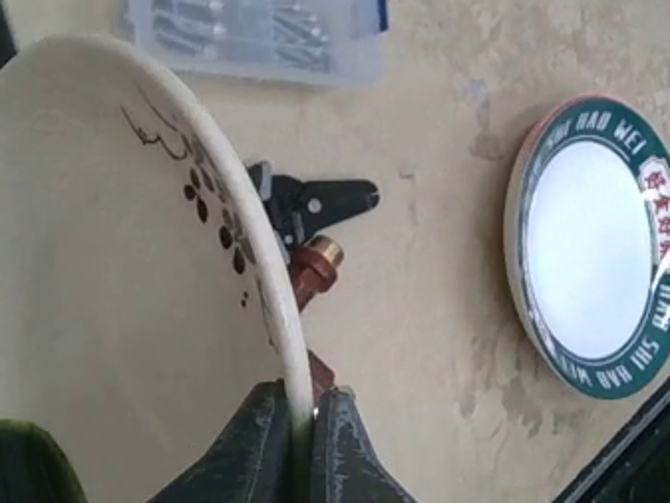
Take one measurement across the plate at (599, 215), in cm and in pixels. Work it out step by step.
Physical size ≈ 20.0 cm
Edge pixels: (598, 96), (598, 396)
Size in the image = 396 − 96 = 300 px
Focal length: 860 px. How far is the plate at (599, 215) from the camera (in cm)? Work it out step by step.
Depth = focal length × physical size / size in the image = 860 × 20.0 / 300 = 57.3 cm
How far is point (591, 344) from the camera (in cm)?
58.1
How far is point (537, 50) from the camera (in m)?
0.611
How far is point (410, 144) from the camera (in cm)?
52.4
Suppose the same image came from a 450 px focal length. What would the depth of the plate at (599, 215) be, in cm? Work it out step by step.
Depth = focal length × physical size / size in the image = 450 × 20.0 / 300 = 30.0 cm
